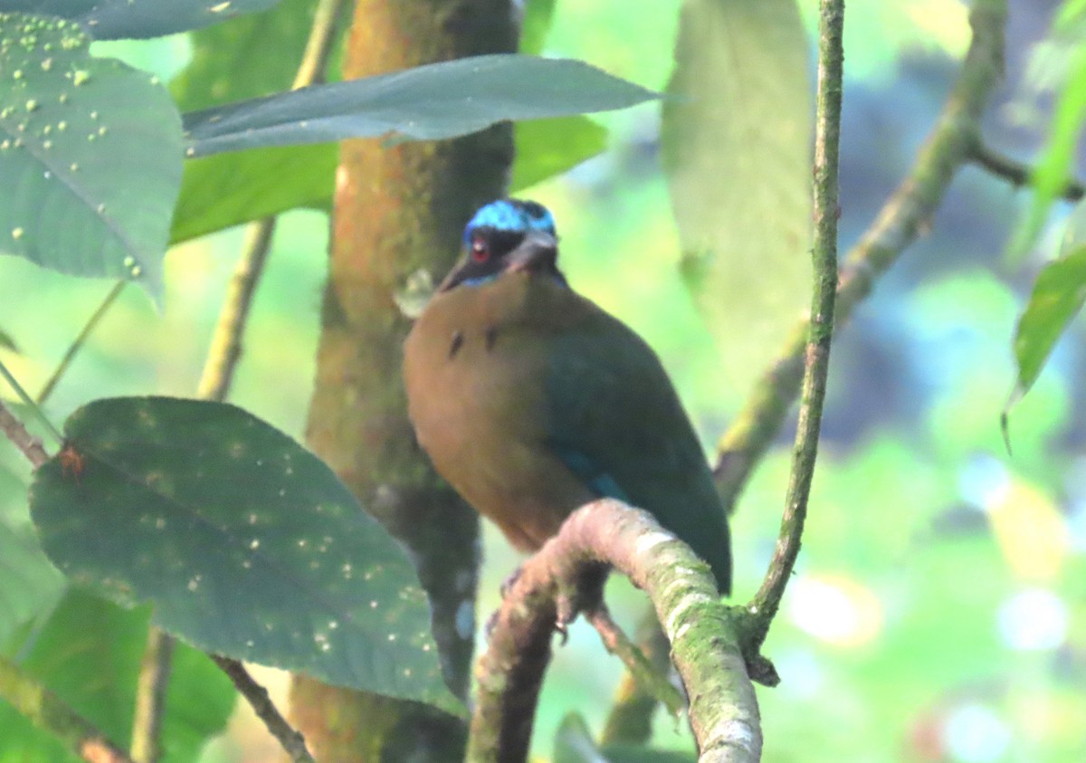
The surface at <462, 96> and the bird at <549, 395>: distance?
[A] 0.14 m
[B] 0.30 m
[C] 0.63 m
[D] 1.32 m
[B]

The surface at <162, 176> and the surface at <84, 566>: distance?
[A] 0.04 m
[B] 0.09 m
[B]

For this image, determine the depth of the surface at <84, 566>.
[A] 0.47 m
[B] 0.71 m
[A]

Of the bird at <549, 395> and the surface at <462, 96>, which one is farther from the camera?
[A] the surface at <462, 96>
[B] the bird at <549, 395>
[B]

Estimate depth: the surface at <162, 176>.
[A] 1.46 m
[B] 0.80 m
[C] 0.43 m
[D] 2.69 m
[C]

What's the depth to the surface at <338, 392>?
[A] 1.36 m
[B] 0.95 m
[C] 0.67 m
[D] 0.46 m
[C]

